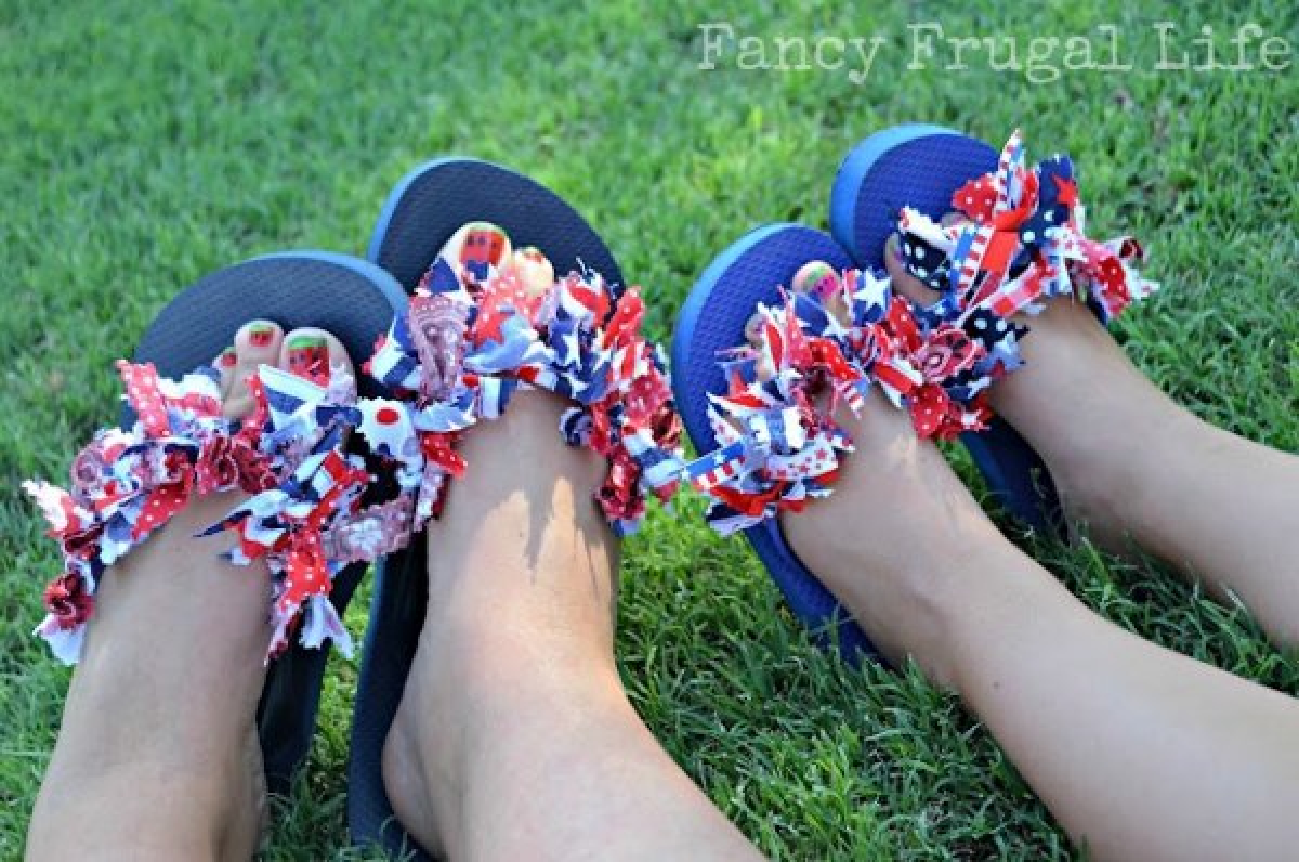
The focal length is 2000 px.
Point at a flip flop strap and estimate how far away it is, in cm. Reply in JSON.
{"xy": [525, 354], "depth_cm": 70.2}
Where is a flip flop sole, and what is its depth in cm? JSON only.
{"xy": [405, 575], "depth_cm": 72.0}
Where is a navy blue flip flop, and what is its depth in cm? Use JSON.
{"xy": [204, 338], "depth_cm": 74.9}
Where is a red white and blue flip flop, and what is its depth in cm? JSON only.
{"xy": [241, 455], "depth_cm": 70.3}
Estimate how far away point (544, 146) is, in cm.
92.9
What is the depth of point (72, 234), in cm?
92.1
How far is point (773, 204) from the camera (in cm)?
87.1
